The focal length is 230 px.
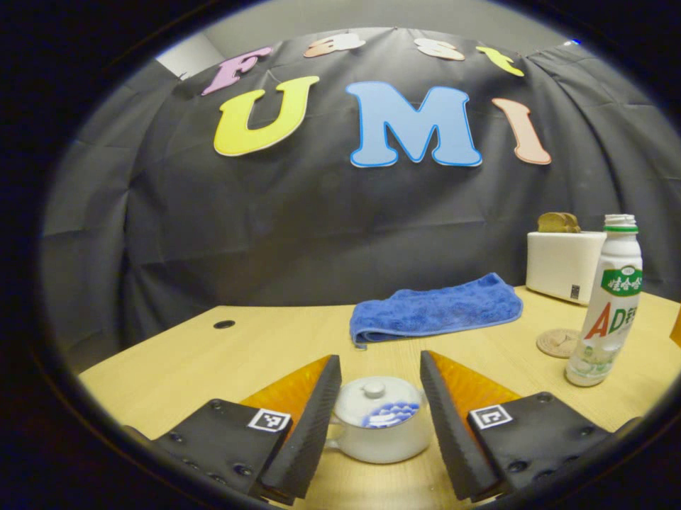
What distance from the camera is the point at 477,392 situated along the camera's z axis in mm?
73

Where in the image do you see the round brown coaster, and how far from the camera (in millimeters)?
(557, 342), 188 millimeters

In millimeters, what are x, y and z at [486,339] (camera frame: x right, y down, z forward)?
(224, 154, 284)

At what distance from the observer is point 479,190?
0.50 metres

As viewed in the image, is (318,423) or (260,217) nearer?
(318,423)

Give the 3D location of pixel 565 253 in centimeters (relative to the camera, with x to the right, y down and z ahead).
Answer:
(45.6, -0.7, 29.5)

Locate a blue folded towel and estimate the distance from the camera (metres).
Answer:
(434, 309), 0.380 metres

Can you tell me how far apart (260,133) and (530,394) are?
83.2 cm

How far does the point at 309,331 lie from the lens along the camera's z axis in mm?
435

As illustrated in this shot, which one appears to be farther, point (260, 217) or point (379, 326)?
point (260, 217)

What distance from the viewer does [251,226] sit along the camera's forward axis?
0.59m

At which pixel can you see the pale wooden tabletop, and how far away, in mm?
[218, 354], 343 mm

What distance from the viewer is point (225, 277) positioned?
0.63 metres

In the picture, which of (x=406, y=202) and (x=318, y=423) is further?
(x=406, y=202)

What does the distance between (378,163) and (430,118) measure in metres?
0.23

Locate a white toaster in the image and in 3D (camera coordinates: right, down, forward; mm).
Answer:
[562, 265], at (462, 23, 309)

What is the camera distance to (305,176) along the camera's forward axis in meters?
0.55

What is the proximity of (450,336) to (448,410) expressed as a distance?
306mm

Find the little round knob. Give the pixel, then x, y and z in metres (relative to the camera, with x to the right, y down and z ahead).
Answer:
(374, 388), at (0.017, 0.093, 0.117)

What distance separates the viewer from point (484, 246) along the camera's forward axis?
0.51 meters

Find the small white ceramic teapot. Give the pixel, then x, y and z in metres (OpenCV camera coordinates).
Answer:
(381, 424), at (0.017, 0.110, 0.094)

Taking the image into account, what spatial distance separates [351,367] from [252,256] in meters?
0.44

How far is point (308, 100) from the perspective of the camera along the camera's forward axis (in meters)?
0.52
